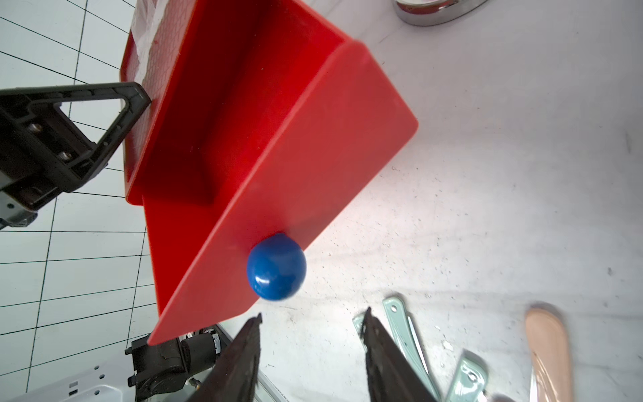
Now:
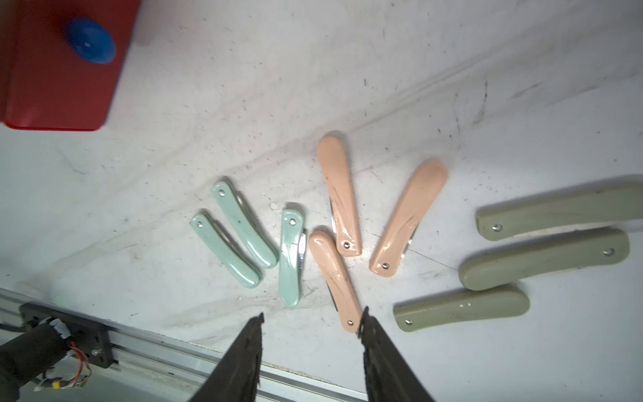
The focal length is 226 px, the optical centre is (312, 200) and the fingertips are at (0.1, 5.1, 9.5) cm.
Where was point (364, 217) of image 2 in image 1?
out of view
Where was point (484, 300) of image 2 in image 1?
out of view
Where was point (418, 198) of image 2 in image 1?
out of view
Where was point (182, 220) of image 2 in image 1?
[343, 310]
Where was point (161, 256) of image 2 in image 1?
[313, 330]
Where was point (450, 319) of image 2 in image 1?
out of view
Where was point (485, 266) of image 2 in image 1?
out of view
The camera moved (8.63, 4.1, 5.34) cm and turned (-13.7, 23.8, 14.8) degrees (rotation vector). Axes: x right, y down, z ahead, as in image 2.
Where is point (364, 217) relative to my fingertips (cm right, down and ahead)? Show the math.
In image 1: out of view, so can't triangulate
Estimated depth ≈ 20.1 cm
Right of the camera = (x - centre x) · depth / focal length = (364 - 312) · 20.1 / 226 = 4.6 cm
Down from the camera = (y - centre y) · depth / focal length = (217 - 200) · 20.1 / 226 = 1.5 cm
Offset = (right, down, depth) - fingertips = (4.6, 1.5, 20.1) - (0.1, 5.1, 9.5) = (4.5, -3.6, 10.6) cm
Between the fingers? no
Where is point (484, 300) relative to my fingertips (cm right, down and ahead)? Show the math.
In image 1: out of view, so can't triangulate
Estimated depth ≈ 17.7 cm
Right of the camera ≈ 13.5 cm
Down from the camera ≈ 7.3 cm
Offset = (right, down, depth) - fingertips = (13.5, 7.3, 17.7) - (0.1, 5.1, 9.5) = (13.4, 2.2, 8.2) cm
Between the fingers? no
